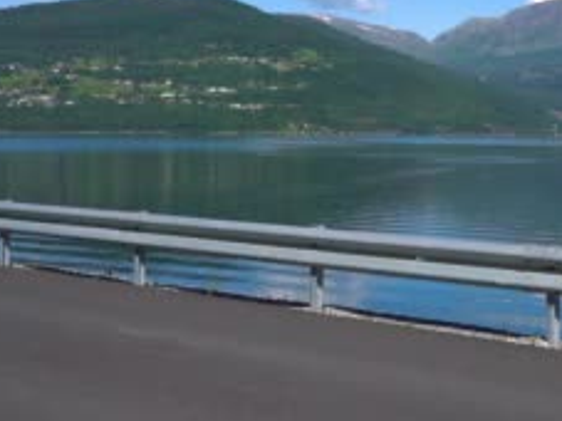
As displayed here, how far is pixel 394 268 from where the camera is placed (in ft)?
38.2

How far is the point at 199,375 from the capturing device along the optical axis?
9.45m

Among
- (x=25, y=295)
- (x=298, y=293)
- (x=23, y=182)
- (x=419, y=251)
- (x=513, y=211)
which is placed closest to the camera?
(x=419, y=251)

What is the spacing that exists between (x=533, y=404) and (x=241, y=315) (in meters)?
4.59

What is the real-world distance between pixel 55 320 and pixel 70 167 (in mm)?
70358

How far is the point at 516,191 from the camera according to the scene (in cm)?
5680

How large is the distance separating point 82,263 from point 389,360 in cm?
1521

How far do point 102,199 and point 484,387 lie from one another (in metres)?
41.0

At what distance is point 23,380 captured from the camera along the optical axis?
9.34 m

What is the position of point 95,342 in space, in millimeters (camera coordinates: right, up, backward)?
(-1688, -1207, -10887)

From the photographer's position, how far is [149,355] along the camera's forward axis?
1028 centimetres

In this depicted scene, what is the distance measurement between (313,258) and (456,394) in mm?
4036

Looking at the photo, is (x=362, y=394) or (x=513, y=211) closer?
(x=362, y=394)

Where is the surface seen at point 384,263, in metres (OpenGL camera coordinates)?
(1.07, -0.54, -11.75)

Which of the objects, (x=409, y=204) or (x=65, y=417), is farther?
(x=409, y=204)

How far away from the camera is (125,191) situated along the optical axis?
54.6 meters

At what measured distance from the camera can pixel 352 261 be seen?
39.5 feet

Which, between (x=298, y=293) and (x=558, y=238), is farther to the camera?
(x=558, y=238)

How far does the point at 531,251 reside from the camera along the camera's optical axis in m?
10.7

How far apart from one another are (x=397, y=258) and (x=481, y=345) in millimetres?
1797

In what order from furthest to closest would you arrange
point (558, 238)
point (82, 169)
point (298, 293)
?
point (82, 169), point (558, 238), point (298, 293)

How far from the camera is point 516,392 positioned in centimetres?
865

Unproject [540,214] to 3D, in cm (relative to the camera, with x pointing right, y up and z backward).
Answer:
(976, -17, -4254)
